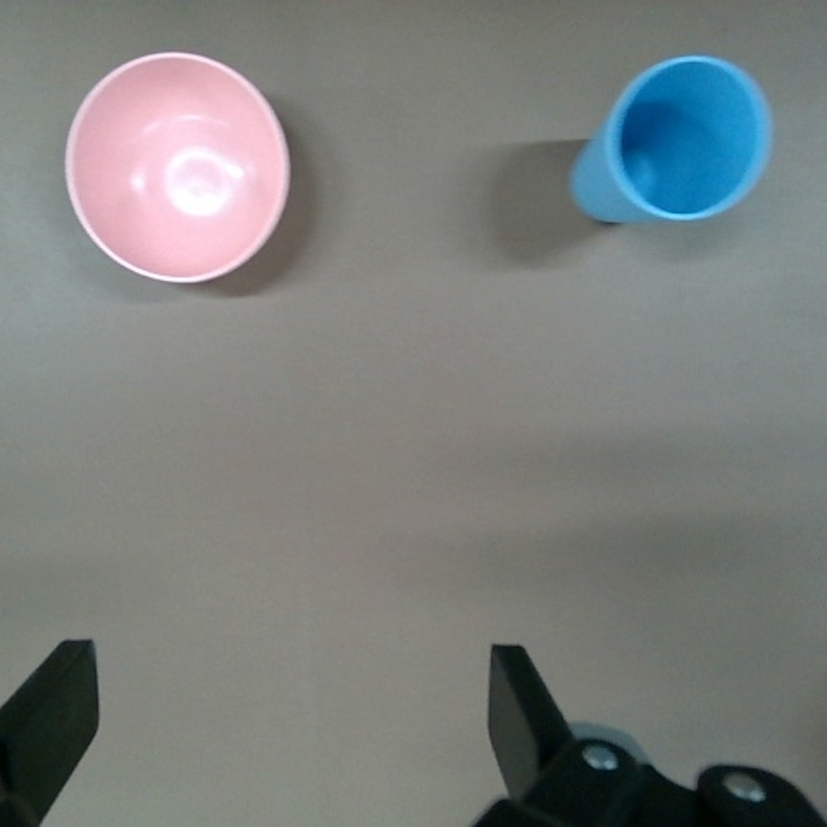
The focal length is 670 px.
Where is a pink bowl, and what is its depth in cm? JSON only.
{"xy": [176, 167], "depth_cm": 44.7}
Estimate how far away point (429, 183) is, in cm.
45.5
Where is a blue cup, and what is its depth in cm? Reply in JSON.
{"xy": [677, 154], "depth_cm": 41.7}
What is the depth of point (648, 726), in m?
0.506
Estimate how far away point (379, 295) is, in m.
0.466
